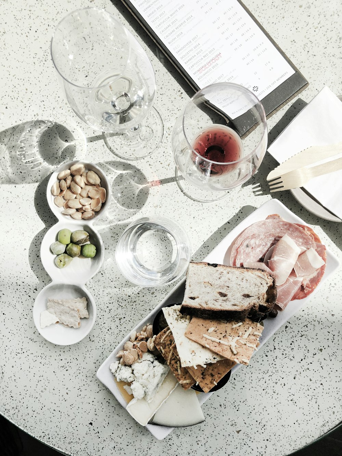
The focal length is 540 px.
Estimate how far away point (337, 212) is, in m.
0.629
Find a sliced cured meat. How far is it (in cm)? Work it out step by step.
Position in the image: (266, 239)
Edge pixels: (232, 249), (303, 230)
Apparent span = √((303 − 232)² + (249 − 230)²) = 73 px
Physical span ≈ 8.6 cm
Distance from the camera = focal length × physical span ÷ apparent span = 540 × 8.6 ÷ 73 = 63.6 cm
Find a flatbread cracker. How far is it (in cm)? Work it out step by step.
Position in the image: (226, 337)
Edge pixels: (186, 328), (257, 343)
Apparent span = √((257 − 186)² + (343 − 328)²) = 73 px
Physical span ≈ 7.9 cm
Distance from the camera = focal length × physical span ÷ apparent span = 540 × 7.9 ÷ 73 = 58.4 cm
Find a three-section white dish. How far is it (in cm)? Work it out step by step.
Position in the image: (72, 271)
Edge pixels: (61, 343), (82, 161)
Apparent span = √((82 − 61)² + (343 − 161)²) = 183 px
Physical span ≈ 20.9 cm
Distance from the camera = focal length × physical span ÷ apparent span = 540 × 20.9 ÷ 183 = 61.7 cm
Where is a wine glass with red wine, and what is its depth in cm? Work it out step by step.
Position in the image: (218, 141)
Edge pixels: (195, 200), (239, 85)
Apparent span = √((239 − 195)² + (200 − 85)²) = 123 px
Physical span ≈ 13.4 cm
Distance from the camera = focal length × physical span ÷ apparent span = 540 × 13.4 ÷ 123 = 58.8 cm
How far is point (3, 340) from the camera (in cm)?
64.2
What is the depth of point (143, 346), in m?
0.614
